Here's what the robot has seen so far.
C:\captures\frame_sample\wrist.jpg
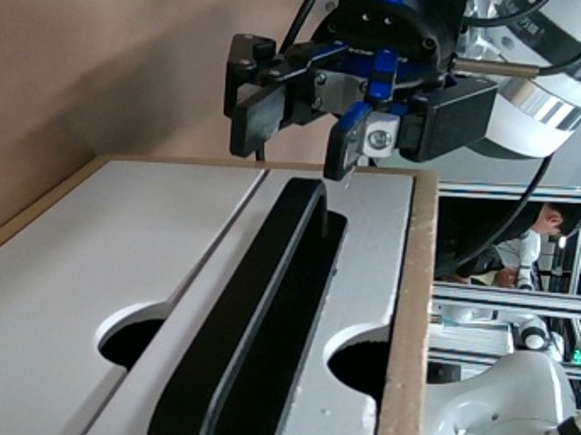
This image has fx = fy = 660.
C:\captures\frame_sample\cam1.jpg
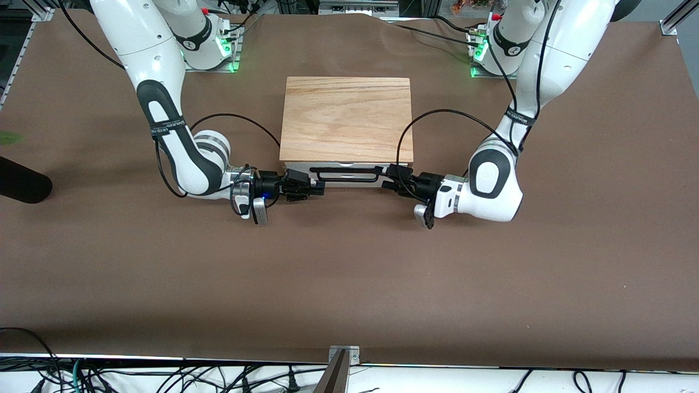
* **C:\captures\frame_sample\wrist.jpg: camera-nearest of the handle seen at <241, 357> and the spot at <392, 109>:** The handle seen at <241, 357>
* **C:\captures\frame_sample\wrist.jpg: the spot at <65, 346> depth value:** 23.9 cm
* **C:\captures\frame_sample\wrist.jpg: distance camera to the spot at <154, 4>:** 49.0 cm
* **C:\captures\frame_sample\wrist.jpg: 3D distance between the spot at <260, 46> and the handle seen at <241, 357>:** 26.0 cm
